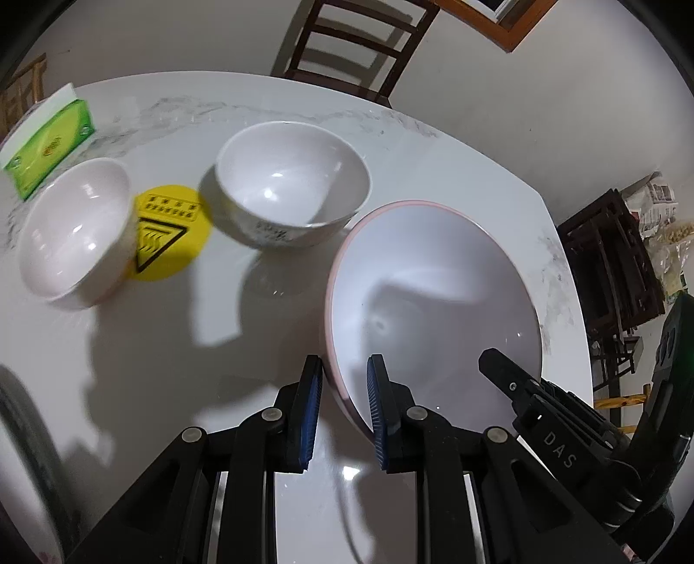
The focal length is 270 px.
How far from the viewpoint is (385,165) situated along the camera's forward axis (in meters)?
0.30

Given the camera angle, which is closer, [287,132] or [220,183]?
[220,183]

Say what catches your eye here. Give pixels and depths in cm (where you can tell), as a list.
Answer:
- green tissue pack (47, 147)
- medium white bowl (290, 182): 23.3 cm
- small white bowl (73, 229)
- yellow round warning coaster (167, 234): 18.0 cm
- white marble table (173, 347): 15.5 cm

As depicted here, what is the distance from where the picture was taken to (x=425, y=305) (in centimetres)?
19.5

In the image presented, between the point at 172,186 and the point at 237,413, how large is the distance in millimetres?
204

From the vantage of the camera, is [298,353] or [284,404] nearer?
[284,404]

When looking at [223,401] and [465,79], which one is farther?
[465,79]

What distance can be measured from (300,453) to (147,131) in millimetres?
352

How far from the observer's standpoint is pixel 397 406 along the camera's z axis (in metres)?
0.08

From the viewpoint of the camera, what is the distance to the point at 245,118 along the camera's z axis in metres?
0.26

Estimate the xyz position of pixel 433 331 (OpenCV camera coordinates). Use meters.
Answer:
(0.068, 0.028, 0.196)

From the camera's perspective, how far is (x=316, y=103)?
0.31m

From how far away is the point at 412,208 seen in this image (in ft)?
0.47

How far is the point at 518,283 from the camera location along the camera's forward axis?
15.9 cm

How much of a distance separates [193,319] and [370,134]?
318mm

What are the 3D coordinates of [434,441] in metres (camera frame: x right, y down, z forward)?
(0.025, 0.041, 0.063)

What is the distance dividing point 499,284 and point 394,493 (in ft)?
0.60

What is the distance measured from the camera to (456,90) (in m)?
0.76
